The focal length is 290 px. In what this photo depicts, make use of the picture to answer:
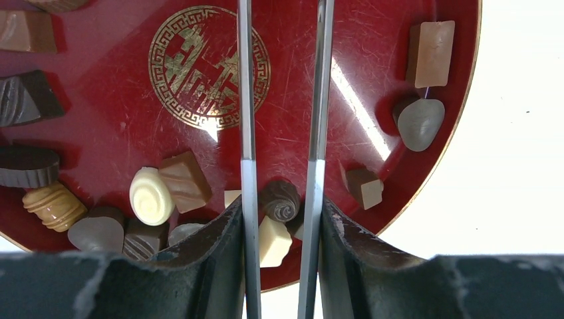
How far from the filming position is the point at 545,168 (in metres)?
0.229

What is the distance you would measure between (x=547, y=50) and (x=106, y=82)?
283mm

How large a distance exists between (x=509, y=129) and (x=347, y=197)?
13.1 cm

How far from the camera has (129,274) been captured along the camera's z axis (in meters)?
0.037

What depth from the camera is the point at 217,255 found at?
73 mm

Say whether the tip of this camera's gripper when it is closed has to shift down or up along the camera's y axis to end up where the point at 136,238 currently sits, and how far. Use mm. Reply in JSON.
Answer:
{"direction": "down", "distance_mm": 32}

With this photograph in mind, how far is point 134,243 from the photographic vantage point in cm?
18.6

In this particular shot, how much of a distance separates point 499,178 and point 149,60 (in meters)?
0.265

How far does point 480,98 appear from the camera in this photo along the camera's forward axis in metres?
0.200

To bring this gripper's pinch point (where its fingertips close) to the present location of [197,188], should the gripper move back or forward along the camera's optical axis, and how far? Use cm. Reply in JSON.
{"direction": "forward", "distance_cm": 2.8}

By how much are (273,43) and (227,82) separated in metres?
0.035

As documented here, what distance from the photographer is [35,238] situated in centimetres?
17.2

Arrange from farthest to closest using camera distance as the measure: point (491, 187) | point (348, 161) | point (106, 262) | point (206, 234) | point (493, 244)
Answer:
point (493, 244), point (491, 187), point (348, 161), point (206, 234), point (106, 262)

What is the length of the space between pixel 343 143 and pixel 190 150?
0.101 m

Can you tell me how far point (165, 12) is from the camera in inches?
6.11

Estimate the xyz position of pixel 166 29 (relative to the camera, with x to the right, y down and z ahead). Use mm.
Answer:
(-66, -72, 158)

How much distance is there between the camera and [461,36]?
0.531 feet

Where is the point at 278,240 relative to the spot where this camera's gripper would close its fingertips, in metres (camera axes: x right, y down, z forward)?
(-0.003, 0.034, 0.039)

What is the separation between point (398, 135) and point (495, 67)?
0.079m

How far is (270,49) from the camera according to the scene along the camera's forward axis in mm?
169

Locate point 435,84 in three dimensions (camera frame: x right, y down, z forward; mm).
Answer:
(90, -46, 172)

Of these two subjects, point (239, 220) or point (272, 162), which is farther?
point (272, 162)

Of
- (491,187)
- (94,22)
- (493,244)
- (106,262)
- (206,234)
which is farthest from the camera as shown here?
(493,244)

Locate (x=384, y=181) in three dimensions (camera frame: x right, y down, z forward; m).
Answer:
(0.071, 0.015, 0.207)

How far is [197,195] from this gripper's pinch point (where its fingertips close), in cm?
6.1

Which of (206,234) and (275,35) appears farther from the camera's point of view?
(275,35)

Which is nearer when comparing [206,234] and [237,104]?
[206,234]
